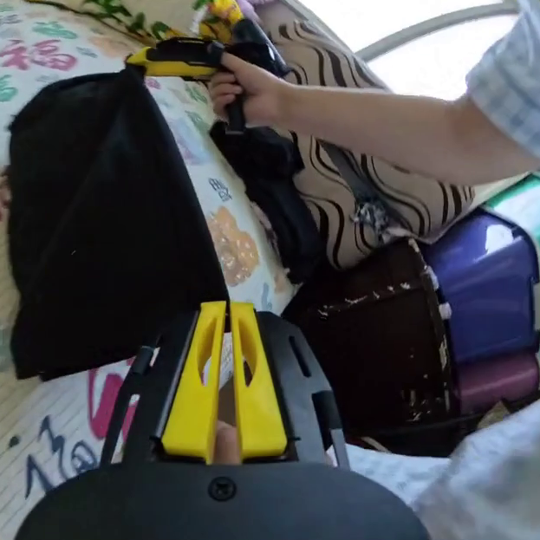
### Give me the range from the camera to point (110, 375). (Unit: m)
Maybe 0.256 metres.

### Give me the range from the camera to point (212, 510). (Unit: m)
Maybe 0.035 metres.

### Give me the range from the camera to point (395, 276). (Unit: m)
Maybe 0.748 metres.

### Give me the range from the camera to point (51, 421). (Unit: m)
Maybe 0.167 metres.

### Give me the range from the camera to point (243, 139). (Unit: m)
Maybe 0.711 metres.

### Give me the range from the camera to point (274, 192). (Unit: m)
Maybe 0.729 metres.

